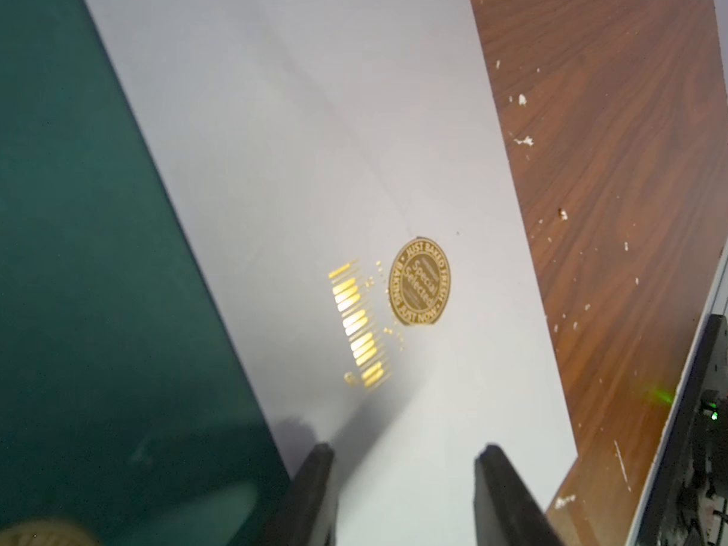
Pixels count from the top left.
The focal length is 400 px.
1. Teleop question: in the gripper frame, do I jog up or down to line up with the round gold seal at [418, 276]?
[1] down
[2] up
2
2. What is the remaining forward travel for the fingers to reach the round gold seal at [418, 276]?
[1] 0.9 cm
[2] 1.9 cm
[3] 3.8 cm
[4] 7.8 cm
3
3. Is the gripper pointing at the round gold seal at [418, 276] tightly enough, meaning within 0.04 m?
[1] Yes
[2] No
1
